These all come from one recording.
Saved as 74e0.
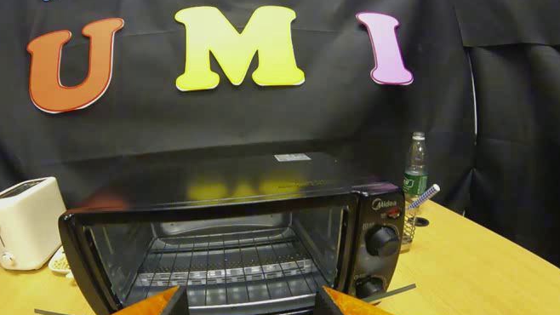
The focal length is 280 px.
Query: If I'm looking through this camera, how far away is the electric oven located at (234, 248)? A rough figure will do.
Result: Approx. 38 cm
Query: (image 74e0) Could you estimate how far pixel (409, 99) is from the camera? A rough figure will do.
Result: Approx. 76 cm
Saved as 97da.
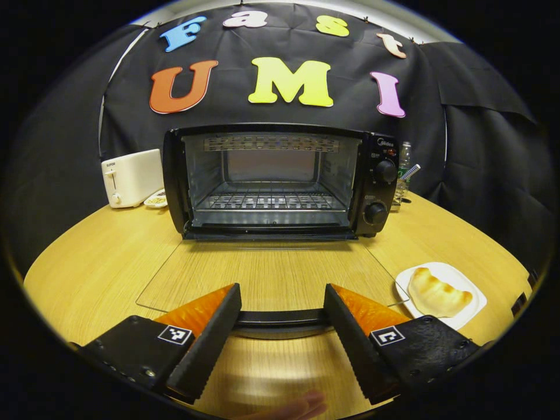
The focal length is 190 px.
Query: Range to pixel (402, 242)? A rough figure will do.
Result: Approx. 27 cm
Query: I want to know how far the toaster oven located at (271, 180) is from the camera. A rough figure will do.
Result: Approx. 43 cm
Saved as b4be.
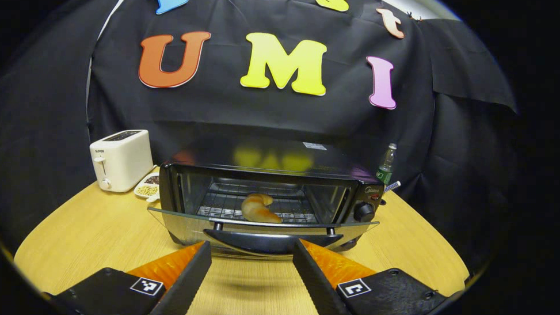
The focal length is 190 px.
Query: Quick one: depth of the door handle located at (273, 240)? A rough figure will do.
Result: Approx. 16 cm
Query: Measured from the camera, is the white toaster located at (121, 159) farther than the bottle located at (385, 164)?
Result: No
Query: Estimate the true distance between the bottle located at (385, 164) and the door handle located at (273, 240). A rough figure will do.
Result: Approx. 53 cm
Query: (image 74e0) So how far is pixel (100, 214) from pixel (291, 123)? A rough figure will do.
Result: Approx. 55 cm
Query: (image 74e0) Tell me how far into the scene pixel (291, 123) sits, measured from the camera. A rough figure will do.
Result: Approx. 68 cm
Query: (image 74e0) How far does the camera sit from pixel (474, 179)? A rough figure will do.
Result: Approx. 84 cm
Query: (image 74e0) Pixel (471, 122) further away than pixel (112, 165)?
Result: Yes
